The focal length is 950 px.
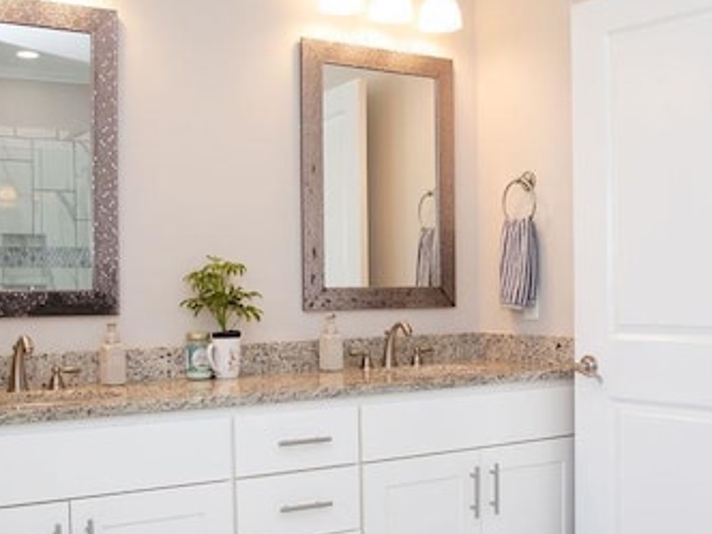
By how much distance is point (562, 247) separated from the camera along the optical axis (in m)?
3.25

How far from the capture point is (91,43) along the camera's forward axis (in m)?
2.85

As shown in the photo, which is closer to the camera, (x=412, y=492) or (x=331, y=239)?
(x=412, y=492)

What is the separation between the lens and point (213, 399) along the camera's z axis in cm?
241

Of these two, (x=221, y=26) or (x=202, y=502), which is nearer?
(x=202, y=502)

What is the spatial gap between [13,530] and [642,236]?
1.85 m

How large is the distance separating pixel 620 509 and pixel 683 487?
234 millimetres

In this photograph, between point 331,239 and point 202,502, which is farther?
point 331,239

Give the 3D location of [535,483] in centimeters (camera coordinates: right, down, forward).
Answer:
(57, 69, 295)

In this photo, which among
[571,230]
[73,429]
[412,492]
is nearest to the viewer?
[73,429]

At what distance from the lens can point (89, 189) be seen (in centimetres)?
283

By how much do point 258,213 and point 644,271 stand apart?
1243mm

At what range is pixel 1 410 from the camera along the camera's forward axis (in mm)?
2177

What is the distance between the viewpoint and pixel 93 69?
2.85 m

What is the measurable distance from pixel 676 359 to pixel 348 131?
1.36 metres

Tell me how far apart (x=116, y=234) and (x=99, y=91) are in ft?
1.39

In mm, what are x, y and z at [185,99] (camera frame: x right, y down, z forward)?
(-530, -520, 3007)

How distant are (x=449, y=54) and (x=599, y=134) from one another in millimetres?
898

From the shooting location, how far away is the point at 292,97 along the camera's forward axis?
10.5ft

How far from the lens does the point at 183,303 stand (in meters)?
2.97

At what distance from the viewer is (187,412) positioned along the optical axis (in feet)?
7.85

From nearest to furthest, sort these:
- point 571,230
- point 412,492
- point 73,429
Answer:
1. point 73,429
2. point 412,492
3. point 571,230

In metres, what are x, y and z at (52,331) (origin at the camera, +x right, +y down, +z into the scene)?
(-0.87, 0.19, 2.77)
